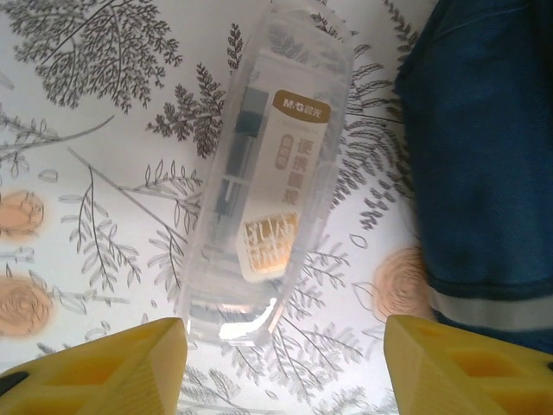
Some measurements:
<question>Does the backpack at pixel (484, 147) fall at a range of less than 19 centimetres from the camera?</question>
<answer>yes</answer>
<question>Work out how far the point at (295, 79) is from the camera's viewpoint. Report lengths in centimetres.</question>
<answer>13.6 centimetres</answer>
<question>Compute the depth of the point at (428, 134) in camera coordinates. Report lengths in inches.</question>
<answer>4.6 inches</answer>
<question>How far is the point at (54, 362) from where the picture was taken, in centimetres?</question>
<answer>6.8 centimetres</answer>
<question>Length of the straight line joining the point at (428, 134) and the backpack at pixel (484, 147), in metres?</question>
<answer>0.018 metres</answer>
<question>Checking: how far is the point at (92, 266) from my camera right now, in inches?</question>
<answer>5.6 inches</answer>
